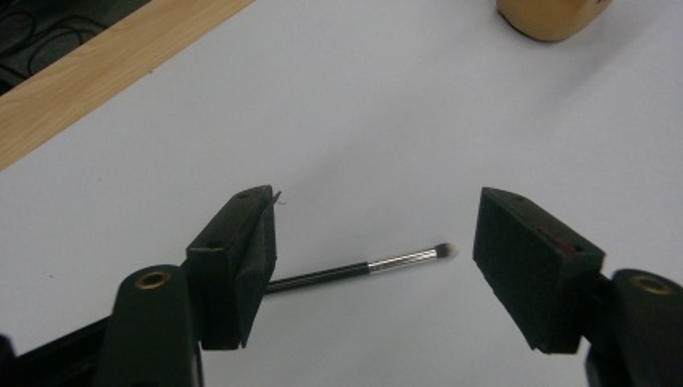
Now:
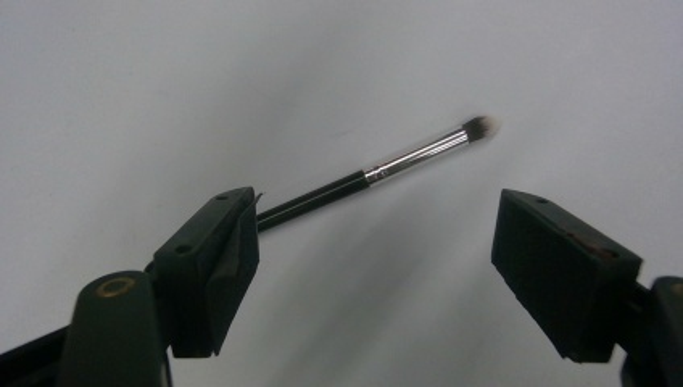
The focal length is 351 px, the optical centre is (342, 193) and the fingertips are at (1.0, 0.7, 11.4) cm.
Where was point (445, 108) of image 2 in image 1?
[424, 235]
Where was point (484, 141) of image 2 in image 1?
[447, 259]
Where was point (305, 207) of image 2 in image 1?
[321, 279]
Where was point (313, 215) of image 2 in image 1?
[326, 286]
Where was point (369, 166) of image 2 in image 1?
[372, 260]
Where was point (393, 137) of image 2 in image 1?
[391, 245]
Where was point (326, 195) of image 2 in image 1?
[338, 273]
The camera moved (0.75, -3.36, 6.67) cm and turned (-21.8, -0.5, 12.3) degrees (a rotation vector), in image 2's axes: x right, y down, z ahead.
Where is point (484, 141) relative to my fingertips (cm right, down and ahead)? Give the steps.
Same point in image 1: (447, 259)
Lens distortion: small
With the camera's turn undone = (447, 259) rotated by (21.8, 0.5, -12.3) degrees = (449, 100)
Parallax in y = 100 - 141 = -41 px
Pixels from centre = 100 - 193 = -93 px
Depth = (focal length × move down - pixels from centre × move ahead) / parallax = (351 × (-3.36) - (-93) × 6.67) / (-41) = (-1179.36 - (-620.31)) / (-41) = -559.05 / (-41) = 13.6 cm
Right of the camera = (x - centre x) × depth / focal length = (484 - 342) × 13.6 / 351 = 5.5 cm
Down from the camera = (y - centre y) × depth / focal length = (141 - 193) × 13.6 / 351 = -2.0 cm
Offset = (right, down, depth) - fingertips = (5.5, -2.0, 13.6) - (1.0, 0.7, 11.4) = (4.5, -2.7, 2.2) cm
Between the fingers? no
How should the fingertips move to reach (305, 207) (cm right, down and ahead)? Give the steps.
Same point in image 1: (321, 279)
Lens distortion: small
With the camera's turn undone = (321, 279) rotated by (21.8, 0.5, -12.3) degrees = (329, 147)
Parallax in y = 147 - 207 = -60 px
Pixels from centre = 147 - 193 = -46 px
Depth = (focal length × move down - pixels from centre × move ahead) / parallax = (351 × (-3.36) - (-46) × 6.67) / (-60) = (-1179.36 - (-306.82)) / (-60) = -872.54 / (-60) = 14.5 cm
Right of the camera = (x - centre x) × depth / focal length = (305 - 342) × 14.5 / 351 = -1.5 cm
Down from the camera = (y - centre y) × depth / focal length = (207 - 193) × 14.5 / 351 = 0.6 cm
Offset = (right, down, depth) - fingertips = (-1.5, 0.6, 14.5) - (1.0, 0.7, 11.4) = (-2.5, -0.1, 3.1) cm
Between the fingers? no
